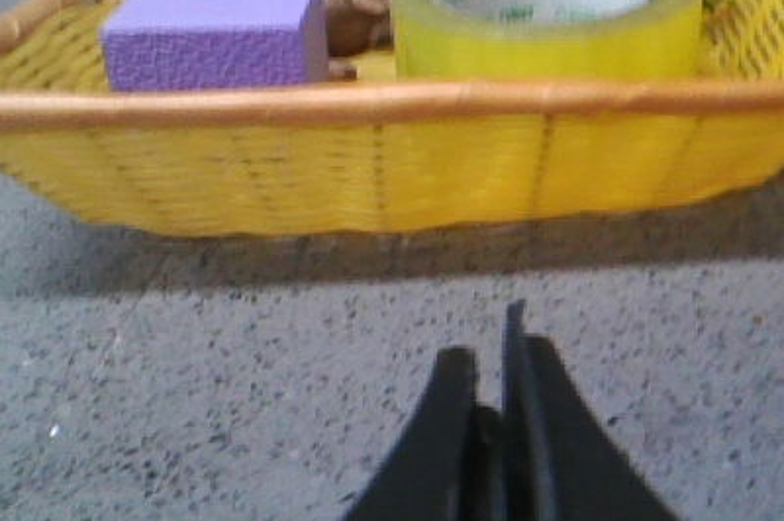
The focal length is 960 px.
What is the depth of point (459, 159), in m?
0.270
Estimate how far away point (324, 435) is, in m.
0.229
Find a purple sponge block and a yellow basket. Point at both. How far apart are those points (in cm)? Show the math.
Purple sponge block: at (193, 28), depth ≈ 29.4 cm
Yellow basket: at (349, 155), depth ≈ 26.7 cm
Difference in the image plane ≈ 6.4 cm
Depth difference = 29.4 - 26.7 = 2.7 cm
Distance = sqrt(difference in the image plane^2 + depth difference^2) = sqrt(6.4^2 + 2.7^2) = 6.9 cm
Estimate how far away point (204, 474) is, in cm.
22.1
